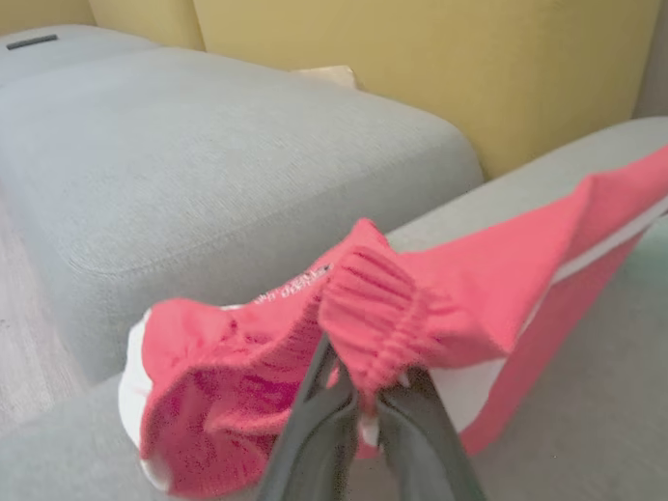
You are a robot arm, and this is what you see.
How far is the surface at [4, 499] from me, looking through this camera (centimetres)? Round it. In camera coordinates, the surface at [4, 499] has a depth of 22 cm.
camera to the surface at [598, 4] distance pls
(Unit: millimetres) Seen from the camera, the surface at [598, 4] lies at a depth of 604 mm.
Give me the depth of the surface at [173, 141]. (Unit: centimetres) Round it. Along the camera's viewing axis, the surface at [173, 141] is 63 cm out.
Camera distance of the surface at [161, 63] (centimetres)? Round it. The surface at [161, 63] appears at a camera distance of 111 cm.
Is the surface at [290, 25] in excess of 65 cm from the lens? Yes
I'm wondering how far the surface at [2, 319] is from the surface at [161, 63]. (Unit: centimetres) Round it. From the surface at [161, 63] to the surface at [2, 319] it is 64 cm.
